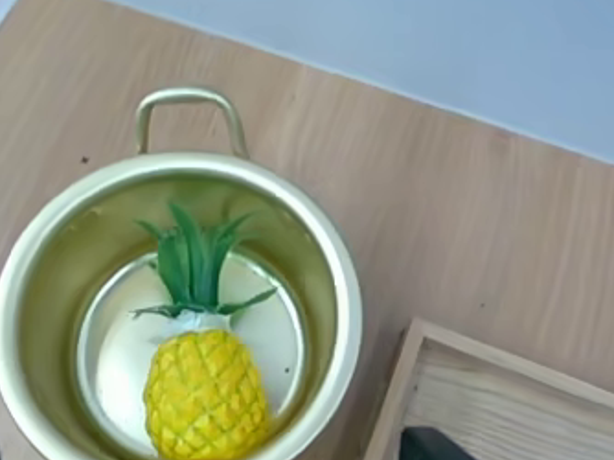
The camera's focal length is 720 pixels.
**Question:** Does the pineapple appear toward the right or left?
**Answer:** Left

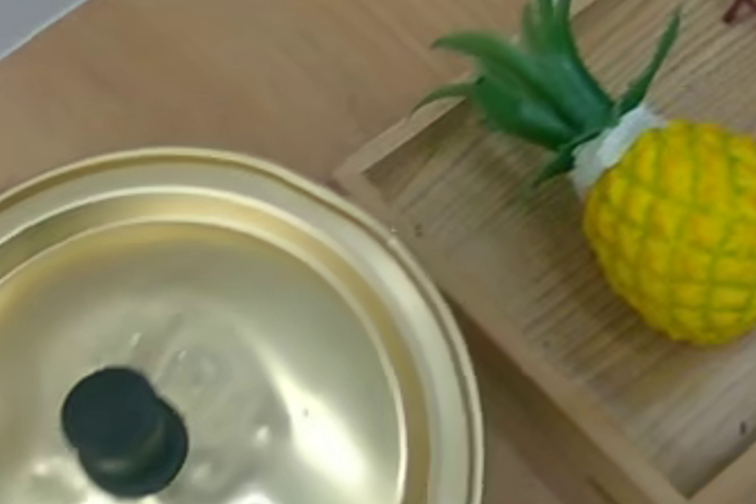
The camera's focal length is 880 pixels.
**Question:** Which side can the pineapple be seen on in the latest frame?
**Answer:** Right

